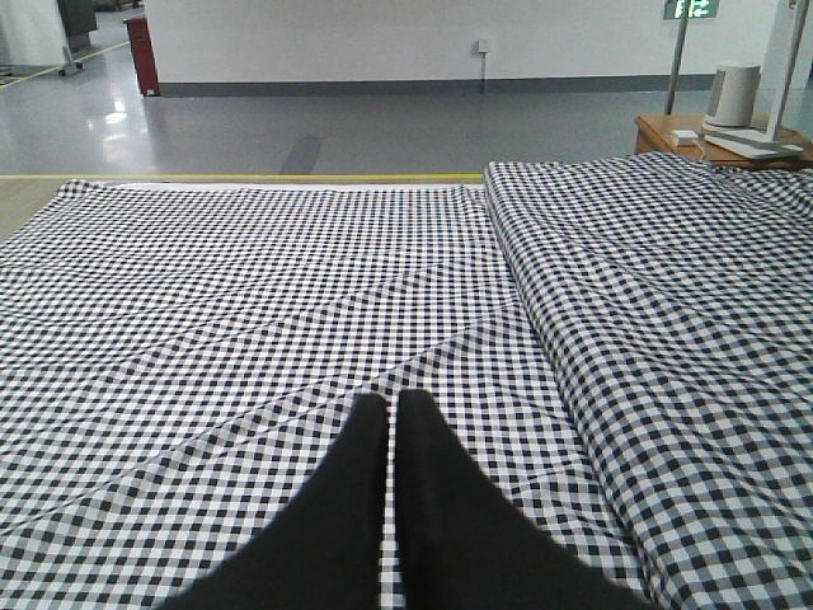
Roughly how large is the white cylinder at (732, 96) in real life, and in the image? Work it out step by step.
Actual size: about 18.8 cm
Edge pixels: (726, 128), (740, 62)
Size in pixels = sqrt((740 - 726)^2 + (128 - 62)^2) = 67 px
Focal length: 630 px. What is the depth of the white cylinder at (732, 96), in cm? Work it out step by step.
Distance from the camera = focal length * actual size / size in pixels = 630 * 18.8 / 67 = 176.8 cm
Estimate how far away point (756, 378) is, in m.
0.70
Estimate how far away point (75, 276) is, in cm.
116.8
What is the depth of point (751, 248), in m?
0.98
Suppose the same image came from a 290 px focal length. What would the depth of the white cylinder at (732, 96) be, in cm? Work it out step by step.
Distance from the camera = focal length * actual size / size in pixels = 290 * 18.8 / 67 = 81.4 cm
